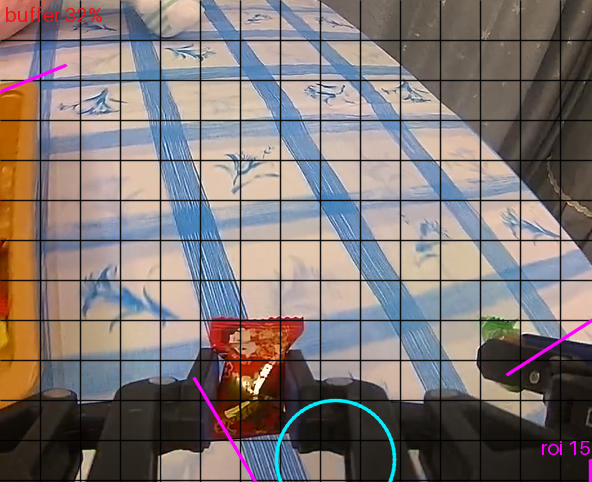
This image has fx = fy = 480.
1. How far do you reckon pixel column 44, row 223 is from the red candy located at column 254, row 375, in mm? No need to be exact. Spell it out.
two hundred forty-six millimetres
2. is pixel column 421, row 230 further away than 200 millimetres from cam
yes
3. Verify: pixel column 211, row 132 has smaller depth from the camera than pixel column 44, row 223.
no
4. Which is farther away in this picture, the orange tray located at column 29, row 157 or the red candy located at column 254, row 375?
the orange tray
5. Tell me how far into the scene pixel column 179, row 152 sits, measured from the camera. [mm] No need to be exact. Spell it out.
three hundred ninety-four millimetres
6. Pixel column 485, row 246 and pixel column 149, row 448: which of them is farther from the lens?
pixel column 485, row 246
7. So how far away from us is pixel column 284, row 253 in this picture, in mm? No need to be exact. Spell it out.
three hundred thirty-eight millimetres
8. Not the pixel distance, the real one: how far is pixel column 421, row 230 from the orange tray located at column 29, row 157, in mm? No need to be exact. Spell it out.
two hundred ninety-seven millimetres
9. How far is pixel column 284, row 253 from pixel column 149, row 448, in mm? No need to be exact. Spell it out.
two hundred sixty-eight millimetres
